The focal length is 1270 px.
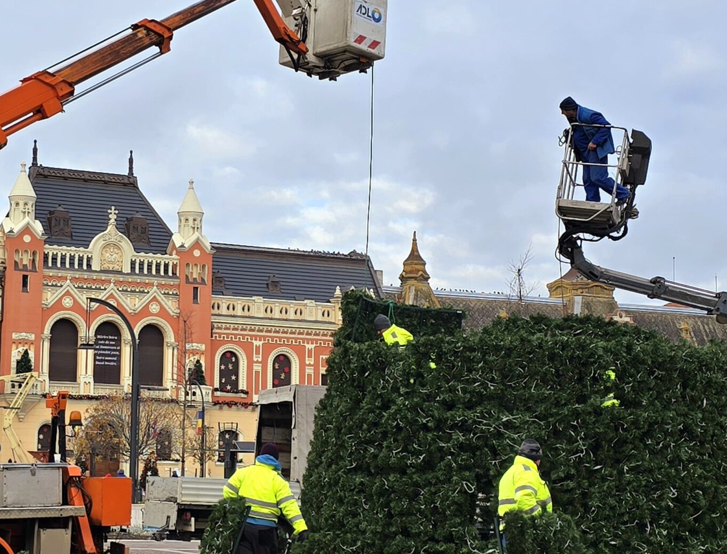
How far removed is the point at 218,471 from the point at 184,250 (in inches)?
516

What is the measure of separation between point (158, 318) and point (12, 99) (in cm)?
5848

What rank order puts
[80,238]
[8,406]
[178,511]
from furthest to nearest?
[80,238] > [8,406] > [178,511]

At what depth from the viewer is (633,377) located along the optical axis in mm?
13447

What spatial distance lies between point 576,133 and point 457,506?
4013mm

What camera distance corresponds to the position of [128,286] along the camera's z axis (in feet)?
235

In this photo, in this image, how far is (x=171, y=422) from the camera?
68.4 metres

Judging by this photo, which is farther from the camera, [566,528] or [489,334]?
[489,334]

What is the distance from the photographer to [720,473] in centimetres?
1340

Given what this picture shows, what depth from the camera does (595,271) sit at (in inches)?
552

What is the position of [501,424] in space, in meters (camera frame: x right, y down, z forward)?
(1.43, 1.53, 13.20)

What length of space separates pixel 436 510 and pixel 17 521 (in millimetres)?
4525

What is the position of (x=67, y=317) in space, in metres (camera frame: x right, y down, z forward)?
(-16.32, 2.21, 69.43)

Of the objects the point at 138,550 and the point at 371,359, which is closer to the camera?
the point at 371,359

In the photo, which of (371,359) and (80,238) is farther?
(80,238)

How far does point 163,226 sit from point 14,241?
38.7 ft

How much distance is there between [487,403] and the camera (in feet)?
43.8

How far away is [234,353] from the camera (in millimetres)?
75185

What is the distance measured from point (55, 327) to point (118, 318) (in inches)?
145

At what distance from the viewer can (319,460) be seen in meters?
14.5

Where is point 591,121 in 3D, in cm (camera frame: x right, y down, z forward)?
(233, -159, 1322)

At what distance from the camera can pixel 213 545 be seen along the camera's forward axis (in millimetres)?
13223

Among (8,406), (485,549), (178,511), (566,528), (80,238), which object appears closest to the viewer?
(566,528)
